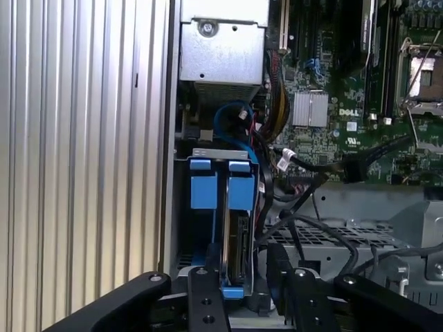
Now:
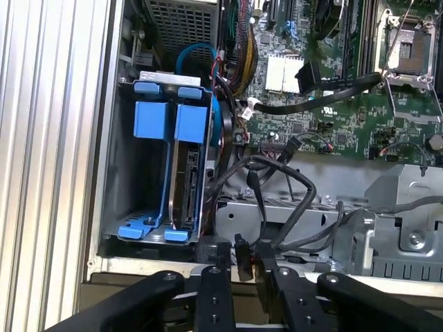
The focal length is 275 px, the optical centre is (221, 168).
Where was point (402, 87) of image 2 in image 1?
[423, 115]
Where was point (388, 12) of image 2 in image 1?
[409, 40]
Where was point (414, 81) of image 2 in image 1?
[434, 109]
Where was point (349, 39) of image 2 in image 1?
[372, 72]
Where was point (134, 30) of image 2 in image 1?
[181, 103]
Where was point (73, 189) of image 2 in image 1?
[114, 226]
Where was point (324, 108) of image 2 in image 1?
[348, 139]
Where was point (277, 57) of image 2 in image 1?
[303, 93]
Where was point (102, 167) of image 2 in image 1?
[167, 241]
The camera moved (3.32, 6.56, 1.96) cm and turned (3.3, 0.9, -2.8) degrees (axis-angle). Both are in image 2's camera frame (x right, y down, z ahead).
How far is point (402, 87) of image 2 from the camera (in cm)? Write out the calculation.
Match in image 1: (423, 115)
Lens distortion: small
With the camera's turn undone = (423, 115) rotated by (-3.3, -0.9, 2.8) degrees = (417, 141)
Disparity in y = 141 - 87 = 54 px
Pixels from centre = 141 - 168 = -27 px
Depth = (focal length · move down - pixels from centre · move ahead) / disparity = (275 · 6.56 - (-27) · 1.96) / 54 = (1804 - (-52.92)) / 54 = 1856.92 / 54 = 34.4 cm
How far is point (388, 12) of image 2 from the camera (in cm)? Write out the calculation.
Match in image 1: (409, 40)
Lens distortion: small
With the camera's turn undone = (409, 40) rotated by (-3.3, -0.9, 2.8) degrees = (404, 69)
Disparity in y = 69 - 12 = 57 px
Pixels from centre = 69 - 168 = -99 px
Depth = (focal length · move down - pixels from centre · move ahead) / disparity = (275 · 6.56 - (-99) · 1.96) / 57 = (1804 - (-194.04)) / 57 = 1998.04 / 57 = 35.1 cm
